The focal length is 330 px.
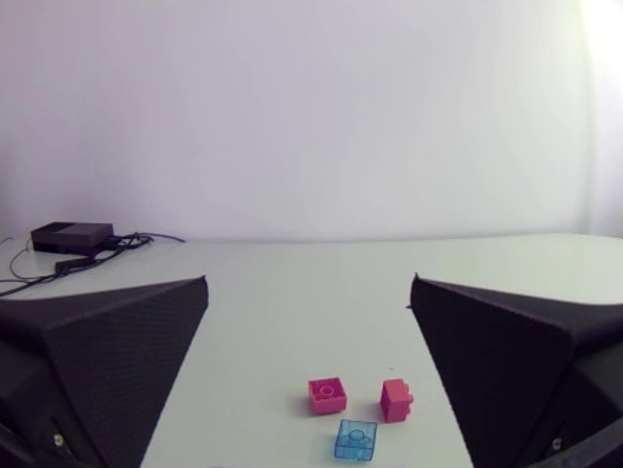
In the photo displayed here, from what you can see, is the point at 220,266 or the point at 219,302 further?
the point at 220,266

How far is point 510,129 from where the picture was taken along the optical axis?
2.436 ft

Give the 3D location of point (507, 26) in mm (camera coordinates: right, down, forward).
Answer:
(565, -565, 653)

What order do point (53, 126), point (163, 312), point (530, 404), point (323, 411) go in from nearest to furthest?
point (530, 404), point (163, 312), point (323, 411), point (53, 126)

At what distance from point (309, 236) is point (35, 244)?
76.3 centimetres

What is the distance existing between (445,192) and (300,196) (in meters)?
0.374

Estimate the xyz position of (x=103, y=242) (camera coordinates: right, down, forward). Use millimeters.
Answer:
(-522, 34, 700)

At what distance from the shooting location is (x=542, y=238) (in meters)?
0.763

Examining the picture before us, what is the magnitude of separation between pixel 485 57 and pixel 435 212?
44.7cm

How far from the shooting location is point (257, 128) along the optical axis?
73.6 cm

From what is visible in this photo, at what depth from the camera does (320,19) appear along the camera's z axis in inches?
25.95

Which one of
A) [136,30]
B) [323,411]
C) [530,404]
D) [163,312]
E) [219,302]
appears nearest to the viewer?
[530,404]

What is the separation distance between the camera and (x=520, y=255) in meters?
0.661

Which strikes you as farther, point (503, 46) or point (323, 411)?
point (503, 46)

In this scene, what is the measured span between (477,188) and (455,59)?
0.347 meters

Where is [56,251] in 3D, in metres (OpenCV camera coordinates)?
(-0.659, 0.064, 0.652)

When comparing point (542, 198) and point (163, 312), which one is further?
point (542, 198)

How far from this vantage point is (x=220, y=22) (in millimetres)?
653

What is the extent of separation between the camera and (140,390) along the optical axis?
0.218 ft

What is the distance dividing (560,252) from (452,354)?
2.684ft

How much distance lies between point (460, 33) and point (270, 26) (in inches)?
19.52

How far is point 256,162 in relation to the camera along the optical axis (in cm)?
76.0

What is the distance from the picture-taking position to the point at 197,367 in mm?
344
